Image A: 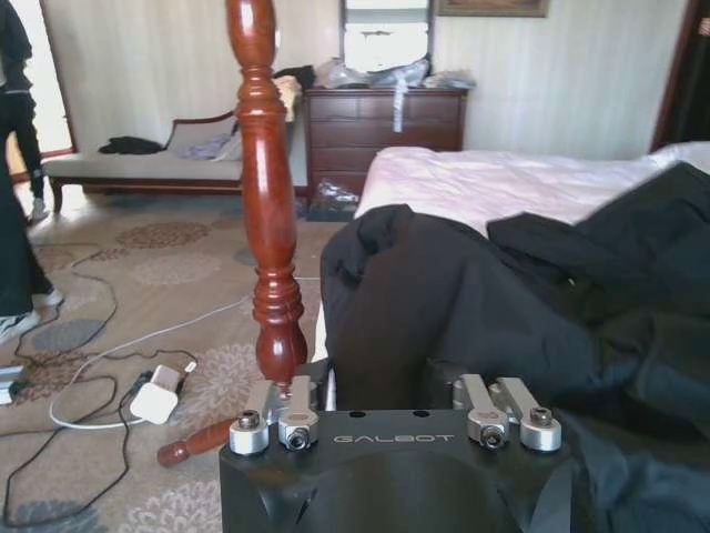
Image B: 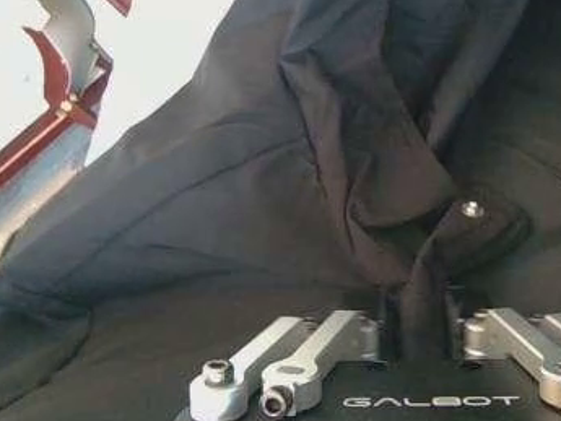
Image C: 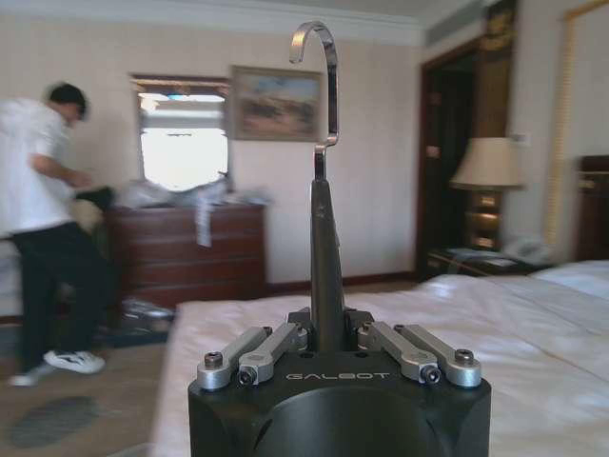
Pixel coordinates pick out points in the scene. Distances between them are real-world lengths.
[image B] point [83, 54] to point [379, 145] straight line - 3.09 m
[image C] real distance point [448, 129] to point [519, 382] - 3.12 m
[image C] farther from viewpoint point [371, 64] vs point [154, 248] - point [371, 64]
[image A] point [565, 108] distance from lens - 3.52 m
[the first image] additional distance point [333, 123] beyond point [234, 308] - 1.34 m
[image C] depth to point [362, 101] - 3.53 m
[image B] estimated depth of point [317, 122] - 0.25 m
